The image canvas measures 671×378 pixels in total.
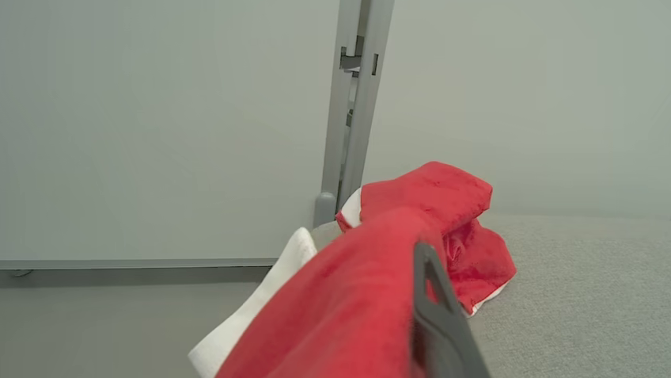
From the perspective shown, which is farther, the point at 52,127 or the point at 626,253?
the point at 52,127

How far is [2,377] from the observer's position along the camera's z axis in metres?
0.614

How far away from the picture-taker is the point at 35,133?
0.660 metres

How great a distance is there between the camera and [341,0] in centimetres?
63.0

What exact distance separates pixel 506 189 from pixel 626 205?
37.7 centimetres

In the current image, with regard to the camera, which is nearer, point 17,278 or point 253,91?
point 253,91

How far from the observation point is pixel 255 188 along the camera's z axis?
0.756 m

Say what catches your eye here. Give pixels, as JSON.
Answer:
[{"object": "fabric", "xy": [346, 334]}]

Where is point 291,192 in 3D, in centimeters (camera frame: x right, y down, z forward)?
(-8.1, 0.8, 76.8)

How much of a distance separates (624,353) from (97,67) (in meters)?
0.756

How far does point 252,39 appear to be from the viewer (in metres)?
0.639

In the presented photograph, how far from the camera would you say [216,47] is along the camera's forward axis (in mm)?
639

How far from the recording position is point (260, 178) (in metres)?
0.747

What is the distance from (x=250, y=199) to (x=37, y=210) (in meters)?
0.346

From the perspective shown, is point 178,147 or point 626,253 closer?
point 626,253

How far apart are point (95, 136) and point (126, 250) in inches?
8.81

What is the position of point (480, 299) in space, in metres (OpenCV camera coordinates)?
(0.136, 0.104, 0.343)

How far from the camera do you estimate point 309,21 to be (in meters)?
0.637
